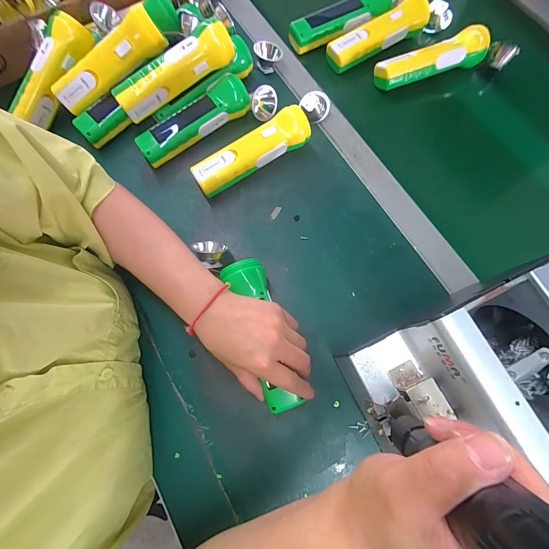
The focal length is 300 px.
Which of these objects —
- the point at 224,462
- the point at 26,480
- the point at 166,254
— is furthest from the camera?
the point at 224,462

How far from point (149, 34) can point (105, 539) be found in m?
0.526

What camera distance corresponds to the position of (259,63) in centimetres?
45.1

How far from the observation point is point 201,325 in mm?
275

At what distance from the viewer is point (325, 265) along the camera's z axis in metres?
0.376

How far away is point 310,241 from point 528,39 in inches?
22.42

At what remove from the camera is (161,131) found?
15.87 inches

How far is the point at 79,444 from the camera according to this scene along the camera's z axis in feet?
0.711

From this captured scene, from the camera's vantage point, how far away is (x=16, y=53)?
0.430 m

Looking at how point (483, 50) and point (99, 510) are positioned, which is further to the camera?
point (483, 50)

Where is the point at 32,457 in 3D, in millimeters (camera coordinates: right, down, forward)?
(-155, 118, 191)

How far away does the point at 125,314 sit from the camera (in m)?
0.296

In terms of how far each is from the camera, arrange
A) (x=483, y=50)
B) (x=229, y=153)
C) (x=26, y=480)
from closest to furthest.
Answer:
(x=26, y=480)
(x=229, y=153)
(x=483, y=50)

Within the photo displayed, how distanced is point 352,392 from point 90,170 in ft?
1.176

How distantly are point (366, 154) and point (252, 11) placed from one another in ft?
1.116

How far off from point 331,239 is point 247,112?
222mm

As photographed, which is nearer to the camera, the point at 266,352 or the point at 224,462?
the point at 266,352

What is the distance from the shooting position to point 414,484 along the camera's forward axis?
13.1 centimetres

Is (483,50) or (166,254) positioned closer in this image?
(166,254)

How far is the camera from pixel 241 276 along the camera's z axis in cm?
32.9

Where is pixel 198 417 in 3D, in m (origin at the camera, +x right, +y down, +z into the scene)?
(-0.084, 0.159, 0.330)

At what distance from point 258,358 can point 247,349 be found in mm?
13

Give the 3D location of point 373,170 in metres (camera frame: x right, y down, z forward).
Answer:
(0.137, -0.145, 0.412)
